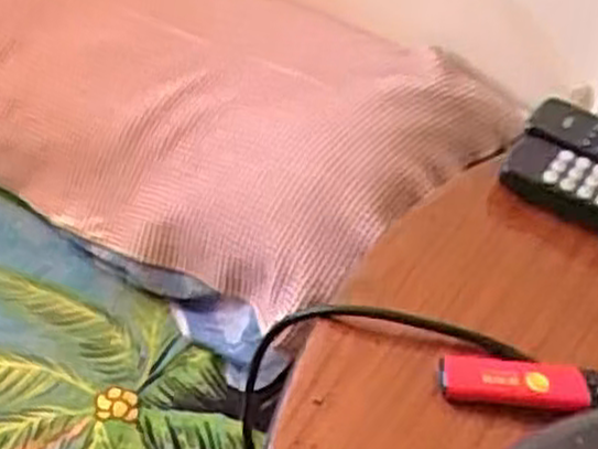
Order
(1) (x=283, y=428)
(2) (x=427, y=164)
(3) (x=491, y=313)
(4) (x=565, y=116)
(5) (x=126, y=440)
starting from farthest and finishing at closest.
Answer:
(2) (x=427, y=164) → (5) (x=126, y=440) → (4) (x=565, y=116) → (3) (x=491, y=313) → (1) (x=283, y=428)

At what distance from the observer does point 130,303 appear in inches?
32.09

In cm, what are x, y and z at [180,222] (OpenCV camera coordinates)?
(-10.7, -0.2, 77.9)

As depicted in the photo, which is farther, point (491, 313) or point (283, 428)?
point (491, 313)

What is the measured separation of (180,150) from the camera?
78.5 centimetres

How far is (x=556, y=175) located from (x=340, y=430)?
0.236 m

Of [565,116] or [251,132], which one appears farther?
[251,132]

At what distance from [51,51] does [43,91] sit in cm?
4.0

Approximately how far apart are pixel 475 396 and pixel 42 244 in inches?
20.98

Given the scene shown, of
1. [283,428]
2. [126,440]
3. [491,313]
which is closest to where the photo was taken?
[283,428]

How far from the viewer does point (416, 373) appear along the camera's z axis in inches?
18.39

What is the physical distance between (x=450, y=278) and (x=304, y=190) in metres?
0.253

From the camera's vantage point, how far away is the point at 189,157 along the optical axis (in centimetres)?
78.4

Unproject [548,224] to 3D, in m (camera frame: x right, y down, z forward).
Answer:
(0.147, 0.000, 0.553)

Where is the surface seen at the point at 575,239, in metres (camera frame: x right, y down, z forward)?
(0.162, 0.009, 0.552)

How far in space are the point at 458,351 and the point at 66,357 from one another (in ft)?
1.367

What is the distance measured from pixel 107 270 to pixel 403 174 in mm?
288

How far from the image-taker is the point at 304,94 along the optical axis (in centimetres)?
78.1

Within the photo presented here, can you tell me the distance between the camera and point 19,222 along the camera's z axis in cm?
86.6

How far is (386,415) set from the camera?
0.445 m

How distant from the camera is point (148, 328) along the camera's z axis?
799mm

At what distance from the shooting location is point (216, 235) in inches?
30.13

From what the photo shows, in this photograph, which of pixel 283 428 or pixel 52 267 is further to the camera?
pixel 52 267
